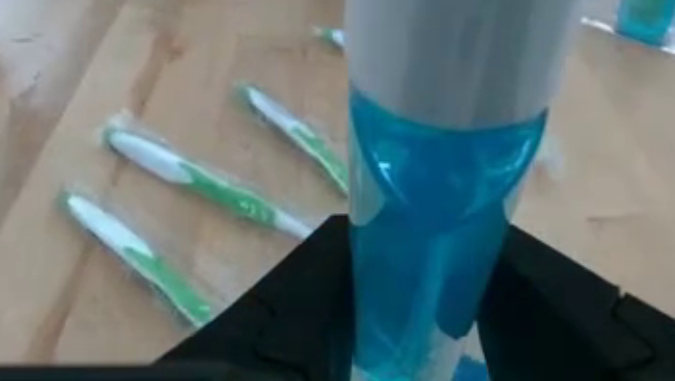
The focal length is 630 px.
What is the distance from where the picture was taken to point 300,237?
28.7 centimetres

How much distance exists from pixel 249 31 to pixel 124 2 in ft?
0.350

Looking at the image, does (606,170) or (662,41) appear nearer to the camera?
(606,170)

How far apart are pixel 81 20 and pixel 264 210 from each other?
24.2 centimetres

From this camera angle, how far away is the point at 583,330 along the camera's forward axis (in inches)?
2.60

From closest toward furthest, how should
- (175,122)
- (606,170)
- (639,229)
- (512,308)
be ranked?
(512,308) < (639,229) < (606,170) < (175,122)

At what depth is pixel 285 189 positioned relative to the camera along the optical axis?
0.311 m

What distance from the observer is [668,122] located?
356 millimetres

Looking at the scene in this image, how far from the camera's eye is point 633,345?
63 mm

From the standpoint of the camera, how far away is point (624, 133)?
1.142 ft

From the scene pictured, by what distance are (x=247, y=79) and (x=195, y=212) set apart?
115mm

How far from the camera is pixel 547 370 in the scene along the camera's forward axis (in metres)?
0.075

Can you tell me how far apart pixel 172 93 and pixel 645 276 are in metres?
0.272

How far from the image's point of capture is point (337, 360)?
79 mm

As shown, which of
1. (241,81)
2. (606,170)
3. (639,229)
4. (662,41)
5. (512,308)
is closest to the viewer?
(512,308)

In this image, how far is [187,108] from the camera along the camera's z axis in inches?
14.18

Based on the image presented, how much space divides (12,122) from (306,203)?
179 millimetres

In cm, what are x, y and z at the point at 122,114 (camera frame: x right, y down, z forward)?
(-12.3, -4.4, 35.4)

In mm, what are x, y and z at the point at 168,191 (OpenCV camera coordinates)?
(-83, 0, 309)

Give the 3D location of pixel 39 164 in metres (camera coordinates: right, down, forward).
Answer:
(-0.154, -0.014, 0.324)

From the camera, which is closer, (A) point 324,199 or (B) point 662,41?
(A) point 324,199

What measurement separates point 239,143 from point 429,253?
27.6 cm

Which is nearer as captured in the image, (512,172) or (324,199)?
(512,172)
